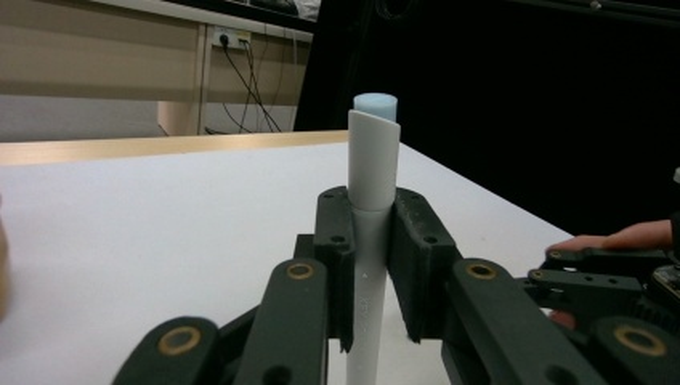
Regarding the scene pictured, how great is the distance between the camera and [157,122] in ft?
6.807

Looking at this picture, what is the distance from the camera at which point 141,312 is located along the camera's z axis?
221 mm

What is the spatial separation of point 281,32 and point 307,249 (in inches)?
67.19

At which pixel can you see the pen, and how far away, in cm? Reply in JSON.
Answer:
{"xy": [372, 166], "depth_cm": 9.3}

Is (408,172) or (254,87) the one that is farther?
(254,87)

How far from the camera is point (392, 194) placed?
10.1 centimetres

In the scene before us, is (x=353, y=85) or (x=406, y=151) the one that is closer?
(x=406, y=151)

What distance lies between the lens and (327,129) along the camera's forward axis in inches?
60.88

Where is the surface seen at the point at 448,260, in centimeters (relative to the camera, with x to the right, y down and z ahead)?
(2.4, 1.5, 7.8)

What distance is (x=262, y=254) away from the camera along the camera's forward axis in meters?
0.299

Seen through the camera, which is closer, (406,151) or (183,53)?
(406,151)

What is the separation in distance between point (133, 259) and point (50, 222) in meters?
0.077

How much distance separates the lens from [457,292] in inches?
2.72

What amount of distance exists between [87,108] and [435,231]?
252.8cm

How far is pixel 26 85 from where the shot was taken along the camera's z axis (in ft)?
4.099

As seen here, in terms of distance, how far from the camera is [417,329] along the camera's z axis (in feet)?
0.266

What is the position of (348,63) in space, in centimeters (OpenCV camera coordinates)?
(3.8, -52.5, 140.8)

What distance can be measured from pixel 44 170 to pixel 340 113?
1.214 meters
